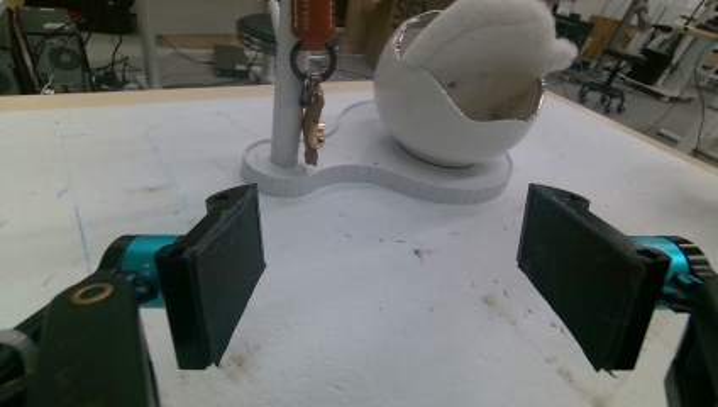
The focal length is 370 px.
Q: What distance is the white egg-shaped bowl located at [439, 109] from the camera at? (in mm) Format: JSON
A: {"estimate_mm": 259}
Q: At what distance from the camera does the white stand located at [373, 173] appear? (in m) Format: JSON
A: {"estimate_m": 0.292}
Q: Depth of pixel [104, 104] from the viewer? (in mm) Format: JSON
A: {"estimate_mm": 311}
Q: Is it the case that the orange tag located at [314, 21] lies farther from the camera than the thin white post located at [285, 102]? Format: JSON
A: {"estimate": false}
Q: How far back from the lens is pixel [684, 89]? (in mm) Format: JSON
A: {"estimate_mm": 3128}
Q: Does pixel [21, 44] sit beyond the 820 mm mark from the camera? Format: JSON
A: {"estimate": true}
